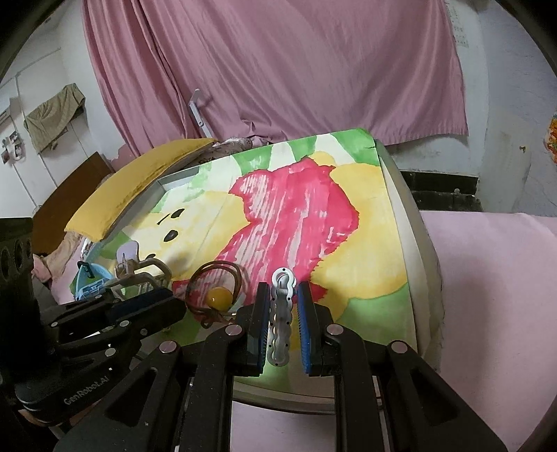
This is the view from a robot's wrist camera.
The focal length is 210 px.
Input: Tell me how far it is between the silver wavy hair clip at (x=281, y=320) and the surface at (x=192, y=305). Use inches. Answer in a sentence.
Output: The distance separating the silver wavy hair clip at (x=281, y=320) and the surface at (x=192, y=305) is roughly 3.3 in.
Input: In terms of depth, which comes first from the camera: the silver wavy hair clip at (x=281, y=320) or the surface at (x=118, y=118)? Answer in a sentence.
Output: Between the surface at (x=118, y=118) and the silver wavy hair clip at (x=281, y=320), the nearer to the camera turns out to be the silver wavy hair clip at (x=281, y=320).
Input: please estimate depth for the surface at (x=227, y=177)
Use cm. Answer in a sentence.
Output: Looking through the camera, the surface at (x=227, y=177) is about 27.7 cm away.
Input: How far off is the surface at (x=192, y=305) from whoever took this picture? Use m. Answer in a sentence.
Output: The surface at (x=192, y=305) lies at roughly 0.156 m from the camera.
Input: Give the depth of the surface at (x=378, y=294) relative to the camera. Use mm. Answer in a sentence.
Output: The surface at (x=378, y=294) has a depth from the camera of 123 mm.
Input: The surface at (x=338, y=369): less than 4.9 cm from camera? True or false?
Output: False.
